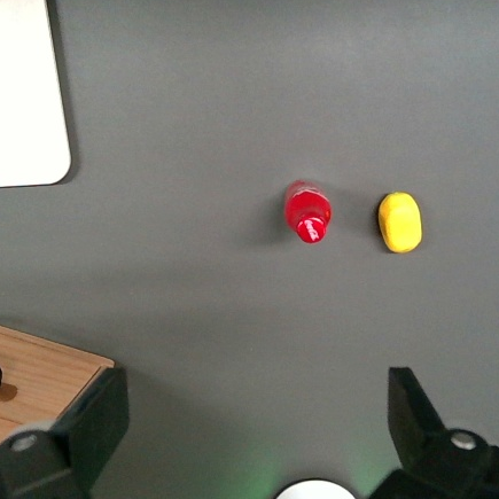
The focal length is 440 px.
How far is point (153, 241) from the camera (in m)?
0.61
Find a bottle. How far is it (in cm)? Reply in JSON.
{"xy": [306, 203], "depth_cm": 47.2}
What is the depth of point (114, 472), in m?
0.70
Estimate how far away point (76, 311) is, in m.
0.64
